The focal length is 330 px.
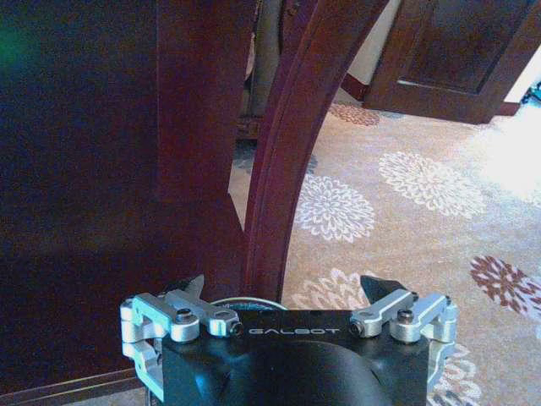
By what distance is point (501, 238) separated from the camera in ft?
3.679

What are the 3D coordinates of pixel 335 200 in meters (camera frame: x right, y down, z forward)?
(0.227, -0.013, 1.107)

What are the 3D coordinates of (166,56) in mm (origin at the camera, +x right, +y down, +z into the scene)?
(-194, -284, 629)

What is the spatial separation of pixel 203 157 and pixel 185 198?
0.393ft

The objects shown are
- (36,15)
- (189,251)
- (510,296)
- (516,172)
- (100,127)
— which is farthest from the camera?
(516,172)

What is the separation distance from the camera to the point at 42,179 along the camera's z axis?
2.021ft

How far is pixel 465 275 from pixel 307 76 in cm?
86.7

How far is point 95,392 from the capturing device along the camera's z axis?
1.735 ft

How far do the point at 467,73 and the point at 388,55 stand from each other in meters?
0.483

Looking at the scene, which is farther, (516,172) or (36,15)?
(516,172)

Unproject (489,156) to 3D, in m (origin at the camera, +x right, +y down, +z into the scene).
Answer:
(1.115, -0.241, 1.651)

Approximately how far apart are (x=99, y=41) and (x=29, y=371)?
0.541 meters

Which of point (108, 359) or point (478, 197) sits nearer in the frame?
point (108, 359)

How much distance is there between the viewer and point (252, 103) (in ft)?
3.481

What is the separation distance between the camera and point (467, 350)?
751 millimetres

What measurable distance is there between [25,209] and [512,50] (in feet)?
7.399

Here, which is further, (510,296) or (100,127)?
(510,296)

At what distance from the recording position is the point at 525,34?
169.8 cm

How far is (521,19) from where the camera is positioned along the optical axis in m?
1.647

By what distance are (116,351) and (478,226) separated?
3.869 ft

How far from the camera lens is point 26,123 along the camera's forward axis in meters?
0.546

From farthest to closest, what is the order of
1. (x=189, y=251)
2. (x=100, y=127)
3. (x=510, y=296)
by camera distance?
1. (x=510, y=296)
2. (x=189, y=251)
3. (x=100, y=127)

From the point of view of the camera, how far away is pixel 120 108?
65.0 cm
